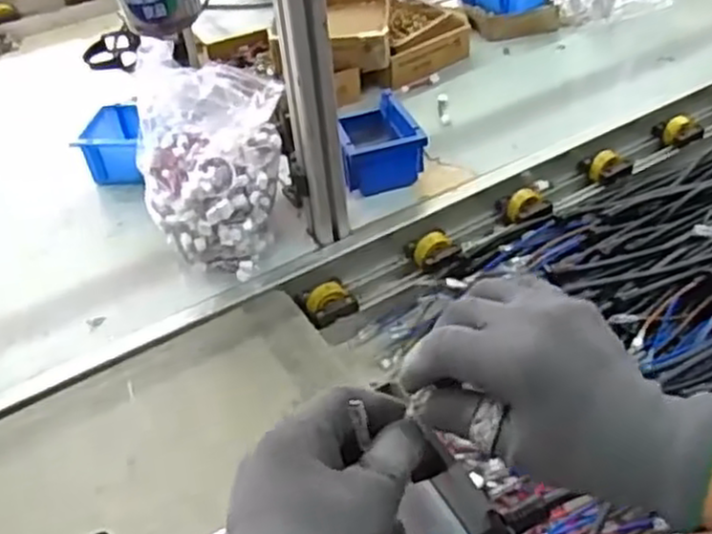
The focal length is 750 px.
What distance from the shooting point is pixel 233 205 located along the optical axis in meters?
0.802

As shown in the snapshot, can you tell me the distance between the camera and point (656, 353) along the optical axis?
2.581ft

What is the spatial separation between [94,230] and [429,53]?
0.565 metres

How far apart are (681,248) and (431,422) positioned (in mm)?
634

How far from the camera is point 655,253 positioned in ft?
2.898

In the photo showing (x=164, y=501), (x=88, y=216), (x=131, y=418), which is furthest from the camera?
(x=88, y=216)

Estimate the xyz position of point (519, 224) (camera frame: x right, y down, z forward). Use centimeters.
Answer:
(20.8, -5.4, 93.3)

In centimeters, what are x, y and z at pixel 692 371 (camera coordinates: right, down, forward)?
(34.9, 10.7, 76.6)

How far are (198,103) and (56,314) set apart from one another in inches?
10.82

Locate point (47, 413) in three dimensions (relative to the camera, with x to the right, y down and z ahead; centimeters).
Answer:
(-29.2, 13.7, 73.7)

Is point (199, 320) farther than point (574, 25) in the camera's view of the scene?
No

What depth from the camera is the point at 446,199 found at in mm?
939

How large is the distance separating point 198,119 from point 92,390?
0.987 ft

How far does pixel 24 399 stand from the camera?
2.458 ft

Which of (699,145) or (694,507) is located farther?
(699,145)

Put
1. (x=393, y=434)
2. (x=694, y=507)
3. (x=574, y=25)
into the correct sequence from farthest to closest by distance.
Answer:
(x=574, y=25), (x=393, y=434), (x=694, y=507)

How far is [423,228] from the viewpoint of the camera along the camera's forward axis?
0.938m

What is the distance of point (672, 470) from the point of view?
319mm

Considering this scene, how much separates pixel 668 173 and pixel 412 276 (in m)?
0.405

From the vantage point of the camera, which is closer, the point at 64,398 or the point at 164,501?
the point at 164,501

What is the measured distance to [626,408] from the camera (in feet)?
1.095

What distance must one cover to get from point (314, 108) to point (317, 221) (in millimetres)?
146

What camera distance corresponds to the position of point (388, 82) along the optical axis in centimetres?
112.3
